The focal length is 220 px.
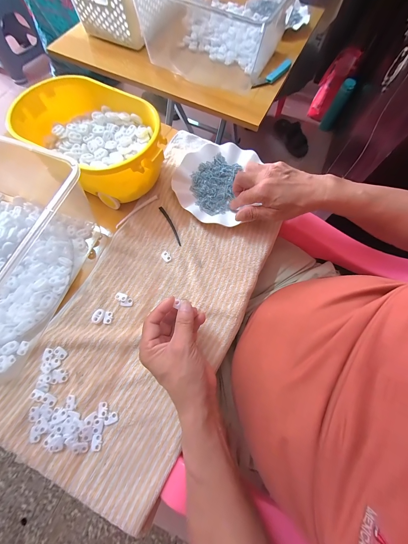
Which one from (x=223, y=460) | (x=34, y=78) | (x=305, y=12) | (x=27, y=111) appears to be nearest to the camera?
(x=223, y=460)

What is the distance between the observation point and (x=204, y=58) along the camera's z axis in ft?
1.875

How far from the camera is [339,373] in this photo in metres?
0.210

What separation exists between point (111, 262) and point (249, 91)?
0.540m

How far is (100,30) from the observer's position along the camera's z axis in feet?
1.851

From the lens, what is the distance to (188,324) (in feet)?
0.883

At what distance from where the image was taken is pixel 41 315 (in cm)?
33.1

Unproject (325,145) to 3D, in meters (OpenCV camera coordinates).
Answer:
(0.683, -0.708, 1.214)

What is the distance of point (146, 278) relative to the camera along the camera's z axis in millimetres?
364

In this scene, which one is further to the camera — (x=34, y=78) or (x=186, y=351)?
(x=34, y=78)

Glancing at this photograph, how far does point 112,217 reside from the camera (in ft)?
1.503

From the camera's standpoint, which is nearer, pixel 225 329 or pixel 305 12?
pixel 225 329

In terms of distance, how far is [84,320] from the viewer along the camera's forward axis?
13.26 inches

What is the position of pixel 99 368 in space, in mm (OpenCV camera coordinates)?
(-151, 140, 316)

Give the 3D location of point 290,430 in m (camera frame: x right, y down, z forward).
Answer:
(0.087, 0.160, 0.218)

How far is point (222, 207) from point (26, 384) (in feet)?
1.359

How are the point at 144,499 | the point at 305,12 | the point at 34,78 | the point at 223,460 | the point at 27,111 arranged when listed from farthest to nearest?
1. the point at 34,78
2. the point at 305,12
3. the point at 27,111
4. the point at 144,499
5. the point at 223,460

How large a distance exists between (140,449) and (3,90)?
6.634 ft

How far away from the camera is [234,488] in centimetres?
23.6

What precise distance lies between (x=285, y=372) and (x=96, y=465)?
0.875 ft

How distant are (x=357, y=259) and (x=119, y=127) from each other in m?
0.504

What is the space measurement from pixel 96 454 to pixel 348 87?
5.225ft

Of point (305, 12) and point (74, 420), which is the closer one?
point (74, 420)
